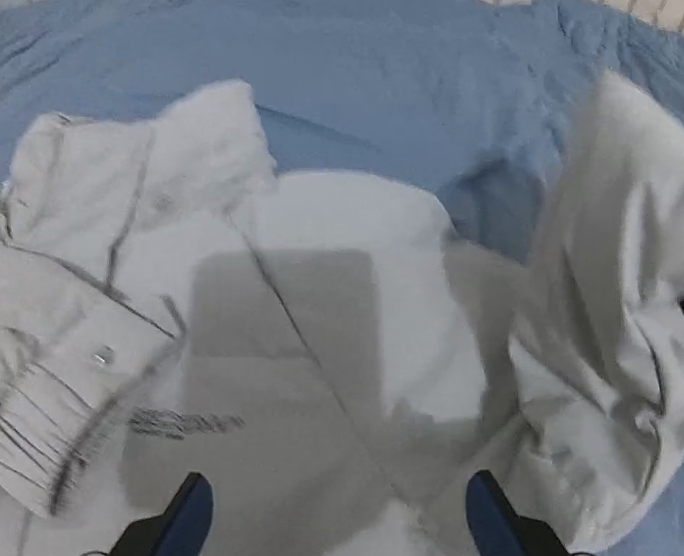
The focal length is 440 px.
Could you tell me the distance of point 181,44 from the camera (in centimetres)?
52.8

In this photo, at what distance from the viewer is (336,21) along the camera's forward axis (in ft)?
2.009

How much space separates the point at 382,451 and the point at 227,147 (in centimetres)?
20.7

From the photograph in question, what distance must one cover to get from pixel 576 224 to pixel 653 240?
0.030m

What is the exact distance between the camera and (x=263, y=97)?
41.5cm

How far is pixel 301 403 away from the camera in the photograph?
0.593 ft

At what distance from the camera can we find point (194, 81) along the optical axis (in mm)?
441

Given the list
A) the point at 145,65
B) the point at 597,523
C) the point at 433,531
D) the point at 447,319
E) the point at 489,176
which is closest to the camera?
the point at 597,523

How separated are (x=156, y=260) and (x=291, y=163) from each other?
15.0 centimetres

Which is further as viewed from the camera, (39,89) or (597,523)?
(39,89)

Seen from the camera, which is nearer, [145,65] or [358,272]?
[358,272]

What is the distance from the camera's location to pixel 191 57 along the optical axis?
49.1 cm

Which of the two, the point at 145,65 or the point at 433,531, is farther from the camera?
the point at 145,65

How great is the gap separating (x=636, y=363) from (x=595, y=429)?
0.026 meters

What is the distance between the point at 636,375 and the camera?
0.349ft

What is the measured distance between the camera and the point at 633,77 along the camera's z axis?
69.9cm

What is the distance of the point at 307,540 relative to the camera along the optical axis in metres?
0.146

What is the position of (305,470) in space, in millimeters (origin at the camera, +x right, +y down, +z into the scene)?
(-15, 76, 161)

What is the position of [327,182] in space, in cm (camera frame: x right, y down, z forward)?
(-0.9, -5.9, 26.6)

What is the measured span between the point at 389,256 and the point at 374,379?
0.241 feet

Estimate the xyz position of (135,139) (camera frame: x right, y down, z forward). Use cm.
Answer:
(-13.0, -9.3, 24.8)

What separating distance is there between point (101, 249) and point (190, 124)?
0.323 ft

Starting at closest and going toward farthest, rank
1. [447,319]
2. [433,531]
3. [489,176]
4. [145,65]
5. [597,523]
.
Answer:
1. [597,523]
2. [433,531]
3. [447,319]
4. [489,176]
5. [145,65]
